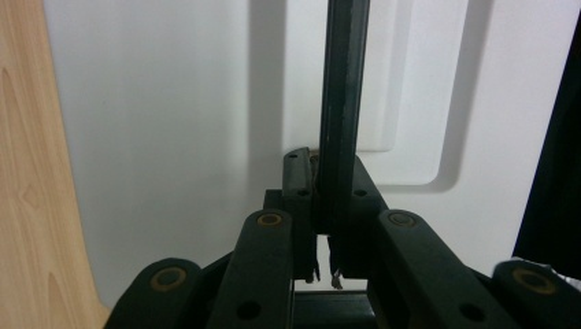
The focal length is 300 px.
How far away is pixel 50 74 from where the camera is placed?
225 mm

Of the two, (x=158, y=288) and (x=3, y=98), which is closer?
(x=158, y=288)

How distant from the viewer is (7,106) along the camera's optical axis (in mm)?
229

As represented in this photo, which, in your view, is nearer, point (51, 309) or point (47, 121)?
point (47, 121)

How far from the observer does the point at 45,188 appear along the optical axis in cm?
25.0

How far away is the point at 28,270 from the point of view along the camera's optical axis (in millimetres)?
270

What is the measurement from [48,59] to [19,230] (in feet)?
0.50

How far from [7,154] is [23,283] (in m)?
0.12

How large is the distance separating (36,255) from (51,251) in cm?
1.4

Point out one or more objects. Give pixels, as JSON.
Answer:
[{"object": "thin dark bar", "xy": [340, 103]}]

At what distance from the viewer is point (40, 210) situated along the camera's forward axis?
0.838 ft

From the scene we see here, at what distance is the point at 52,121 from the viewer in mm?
234

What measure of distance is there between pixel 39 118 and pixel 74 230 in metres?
0.10

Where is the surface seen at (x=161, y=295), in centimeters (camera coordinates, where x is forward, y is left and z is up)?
(5.4, 2.4, -2.4)

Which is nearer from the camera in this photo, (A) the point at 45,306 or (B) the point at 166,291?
(B) the point at 166,291

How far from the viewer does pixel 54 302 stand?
28.1 centimetres

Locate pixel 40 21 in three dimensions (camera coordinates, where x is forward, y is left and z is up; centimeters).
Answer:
(21.6, 18.3, 10.5)

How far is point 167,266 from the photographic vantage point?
0.06 metres
